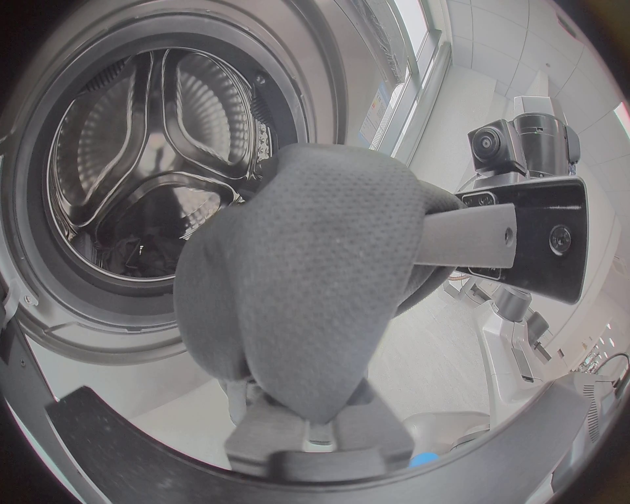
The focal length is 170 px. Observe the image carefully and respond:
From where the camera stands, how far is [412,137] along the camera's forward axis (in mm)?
1616

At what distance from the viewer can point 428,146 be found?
1.64m

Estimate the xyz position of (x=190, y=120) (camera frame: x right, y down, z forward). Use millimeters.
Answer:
(-259, -275, 252)

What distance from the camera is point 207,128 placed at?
0.29 meters

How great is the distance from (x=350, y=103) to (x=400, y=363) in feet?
2.73

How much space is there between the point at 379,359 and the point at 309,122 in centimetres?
74.8

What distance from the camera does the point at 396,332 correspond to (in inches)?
28.91

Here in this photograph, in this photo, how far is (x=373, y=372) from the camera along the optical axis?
20.62 inches

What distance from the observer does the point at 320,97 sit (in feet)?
0.52

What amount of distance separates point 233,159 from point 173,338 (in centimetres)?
43.1

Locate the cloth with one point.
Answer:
[303,275]

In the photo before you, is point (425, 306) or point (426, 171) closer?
point (425, 306)

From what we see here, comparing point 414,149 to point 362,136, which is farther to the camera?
point 414,149

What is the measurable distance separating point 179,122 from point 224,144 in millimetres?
129

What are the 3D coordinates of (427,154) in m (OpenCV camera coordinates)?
(1.386, -1.201, 1.681)

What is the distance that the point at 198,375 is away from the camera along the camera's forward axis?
285mm

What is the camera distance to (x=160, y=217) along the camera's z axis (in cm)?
32.6

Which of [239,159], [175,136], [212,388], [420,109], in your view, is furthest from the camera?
[420,109]
